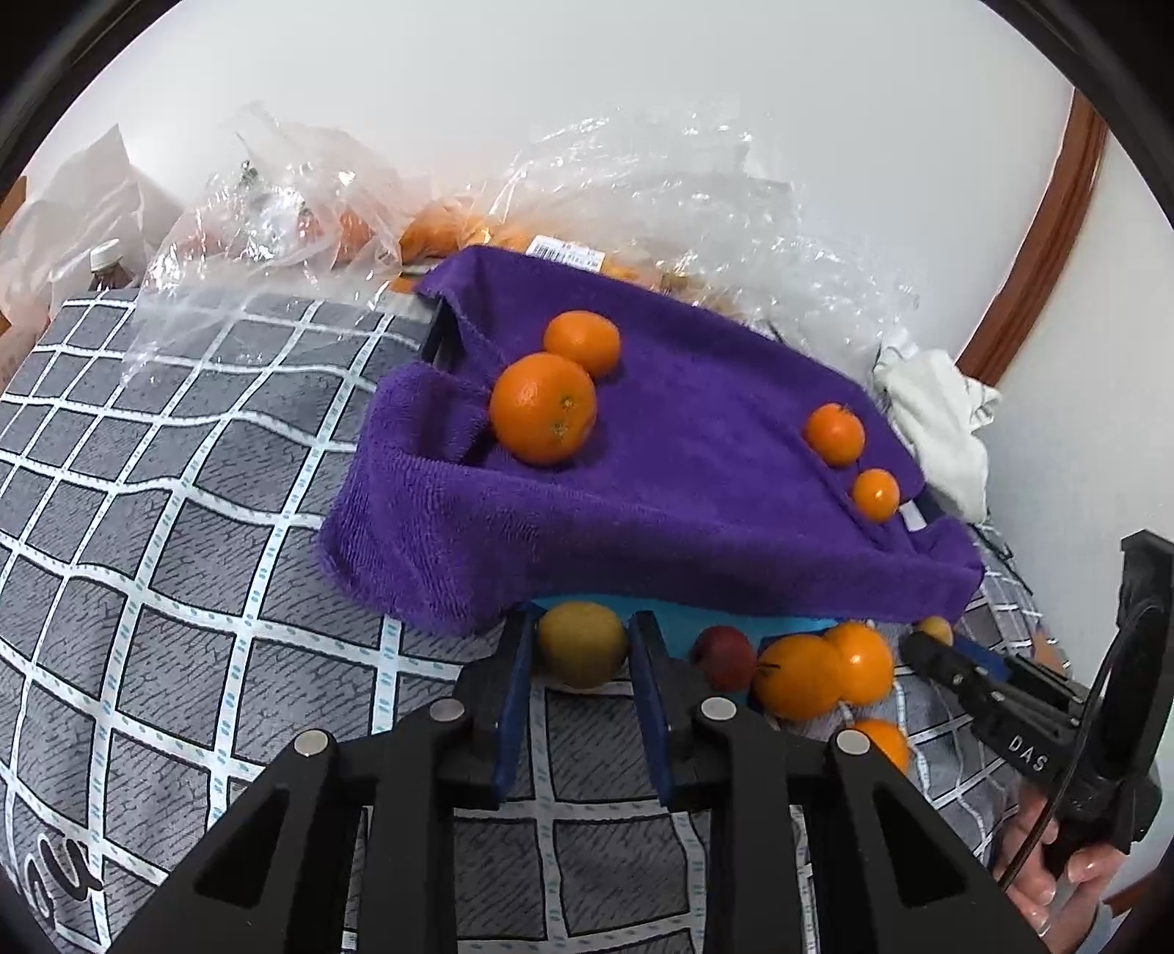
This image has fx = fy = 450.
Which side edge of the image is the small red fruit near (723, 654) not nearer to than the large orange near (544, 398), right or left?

left

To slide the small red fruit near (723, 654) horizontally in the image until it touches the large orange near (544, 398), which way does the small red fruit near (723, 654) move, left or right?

left

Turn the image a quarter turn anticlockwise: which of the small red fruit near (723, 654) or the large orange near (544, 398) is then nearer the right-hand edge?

the small red fruit

